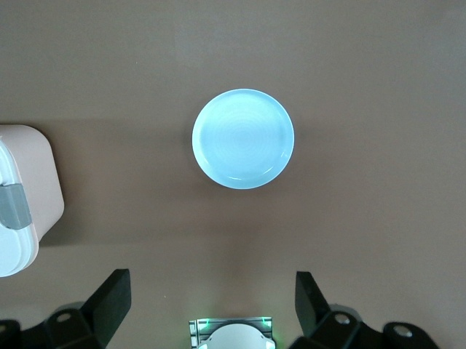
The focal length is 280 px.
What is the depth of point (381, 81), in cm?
49.9
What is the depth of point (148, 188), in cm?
55.2
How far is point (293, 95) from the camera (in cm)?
50.3
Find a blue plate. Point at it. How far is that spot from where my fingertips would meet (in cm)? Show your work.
Where the fingertips would meet: pixel (216, 278), depth: about 16.4 cm
Blue plate: pixel (243, 134), depth: about 52.0 cm
Forward = object depth - fingertip depth = 52.0 - 16.4 = 35.6 cm
Right of the fingertips: about 2.7 cm
Down from the fingertips: about -13.5 cm
Distance = sqrt(forward^2 + right^2 + down^2) = sqrt(35.6^2 + 2.7^2 + (-13.5)^2) = 38.2 cm
